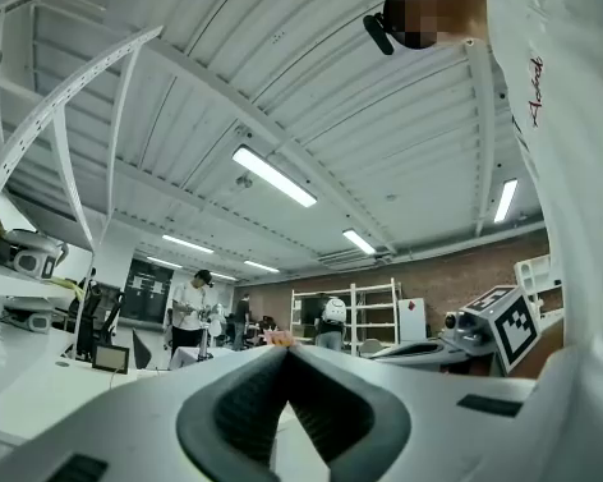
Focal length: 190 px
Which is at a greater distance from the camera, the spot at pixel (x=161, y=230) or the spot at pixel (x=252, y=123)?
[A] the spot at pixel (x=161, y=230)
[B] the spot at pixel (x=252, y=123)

[A]

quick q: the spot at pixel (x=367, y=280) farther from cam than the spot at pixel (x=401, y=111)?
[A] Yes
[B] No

[A]

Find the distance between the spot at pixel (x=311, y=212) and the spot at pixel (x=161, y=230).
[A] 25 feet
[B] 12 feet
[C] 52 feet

[B]

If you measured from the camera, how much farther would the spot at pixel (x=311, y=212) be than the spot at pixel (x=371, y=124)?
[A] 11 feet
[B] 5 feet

[B]

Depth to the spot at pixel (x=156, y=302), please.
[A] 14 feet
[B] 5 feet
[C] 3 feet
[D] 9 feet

[A]

